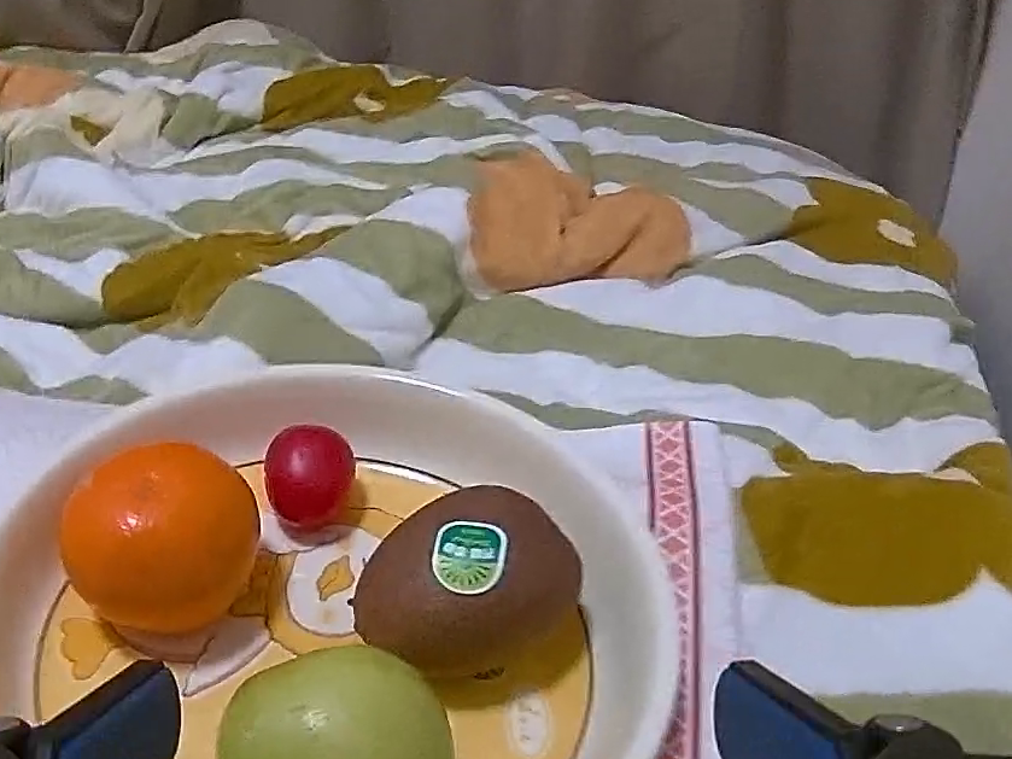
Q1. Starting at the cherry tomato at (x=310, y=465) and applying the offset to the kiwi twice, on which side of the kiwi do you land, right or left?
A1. Right.

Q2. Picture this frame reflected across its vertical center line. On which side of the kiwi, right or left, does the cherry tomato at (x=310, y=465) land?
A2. Right.

